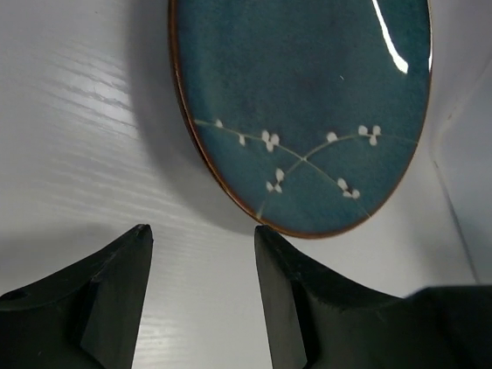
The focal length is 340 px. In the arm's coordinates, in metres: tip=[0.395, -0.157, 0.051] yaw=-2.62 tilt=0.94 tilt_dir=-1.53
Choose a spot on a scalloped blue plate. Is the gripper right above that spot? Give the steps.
Scalloped blue plate: pixel (302, 74)
Spot straight below the gripper: (165, 219)
Offset right in the image ~ 0.087 m
Offset up in the image ~ 0.084 m
Image right, in the arm's axes = (cos(yaw), sin(yaw)) = (cos(-2.62), sin(-2.62)) = (-0.867, -0.498)
Image up, in the arm's axes = (-sin(yaw), cos(yaw)) = (0.498, -0.867)
Move = offset right * image right + offset up * image up = 0.087 * (-0.867, -0.498) + 0.084 * (0.498, -0.867) = (-0.034, -0.116) m
Goal = tip + move = (0.395, -0.157) + (-0.034, -0.116) = (0.361, -0.273) m
Length of the move = sqrt((-0.034)**2 + (-0.116)**2) = 0.121 m
Lined up (within 0.02 m)? 0.121 >= 0.02, so no
